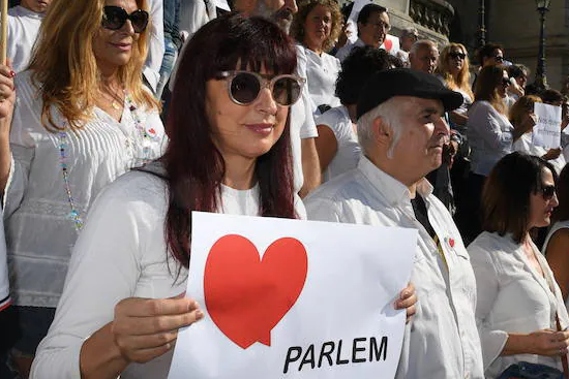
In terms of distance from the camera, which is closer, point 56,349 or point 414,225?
point 56,349

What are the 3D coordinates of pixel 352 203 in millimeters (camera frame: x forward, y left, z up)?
(2381, -237, -50)

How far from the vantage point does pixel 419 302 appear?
2320mm

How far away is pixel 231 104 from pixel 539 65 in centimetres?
1773

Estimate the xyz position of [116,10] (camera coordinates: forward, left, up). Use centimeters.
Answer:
(271, 65, 70)

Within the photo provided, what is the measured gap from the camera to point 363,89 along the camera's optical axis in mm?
2662

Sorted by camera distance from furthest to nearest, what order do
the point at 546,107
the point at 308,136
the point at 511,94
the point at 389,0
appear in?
the point at 389,0 → the point at 511,94 → the point at 546,107 → the point at 308,136

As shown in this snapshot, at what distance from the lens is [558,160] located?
728 centimetres

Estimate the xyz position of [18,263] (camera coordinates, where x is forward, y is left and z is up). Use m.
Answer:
(2.55, 0.93, -0.26)

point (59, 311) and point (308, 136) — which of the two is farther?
point (308, 136)

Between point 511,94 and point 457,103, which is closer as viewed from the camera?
point 457,103

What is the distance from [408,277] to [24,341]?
140cm

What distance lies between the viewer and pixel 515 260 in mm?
3191

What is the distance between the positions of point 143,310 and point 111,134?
4.25ft

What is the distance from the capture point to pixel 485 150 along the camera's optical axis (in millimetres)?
6498

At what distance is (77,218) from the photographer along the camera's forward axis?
2558 mm

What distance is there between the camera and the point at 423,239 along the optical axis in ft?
8.04

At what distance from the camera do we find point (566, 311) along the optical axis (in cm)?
333

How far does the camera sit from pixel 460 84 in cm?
696

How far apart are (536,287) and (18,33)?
10.8 feet

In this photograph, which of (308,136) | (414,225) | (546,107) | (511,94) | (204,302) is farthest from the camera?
(511,94)

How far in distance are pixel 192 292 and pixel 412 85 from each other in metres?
1.29

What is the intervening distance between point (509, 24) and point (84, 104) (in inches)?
1108
